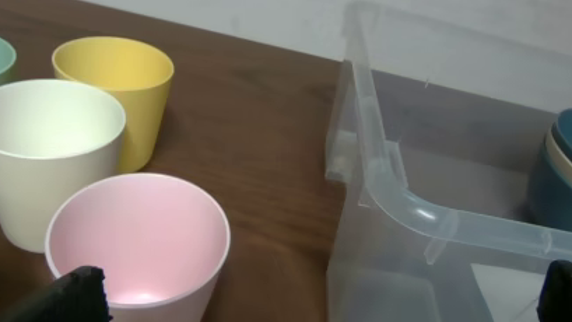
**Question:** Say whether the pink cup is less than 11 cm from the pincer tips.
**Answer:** No.

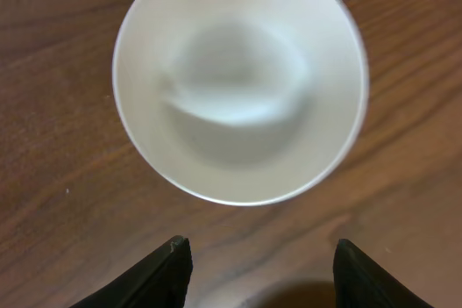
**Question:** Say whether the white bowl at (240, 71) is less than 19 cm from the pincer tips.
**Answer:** Yes.

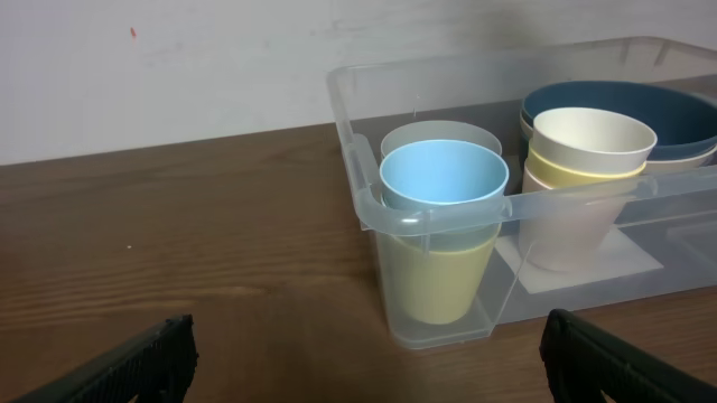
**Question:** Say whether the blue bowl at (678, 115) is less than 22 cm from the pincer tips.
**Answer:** No.

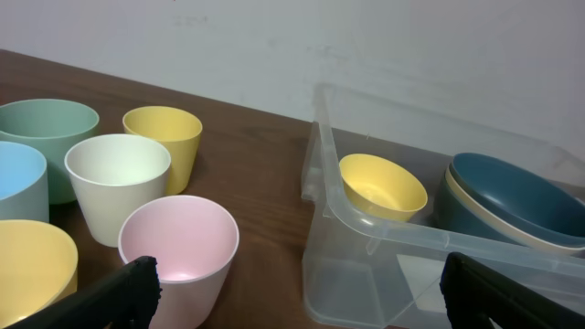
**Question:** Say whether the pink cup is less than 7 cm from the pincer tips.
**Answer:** No.

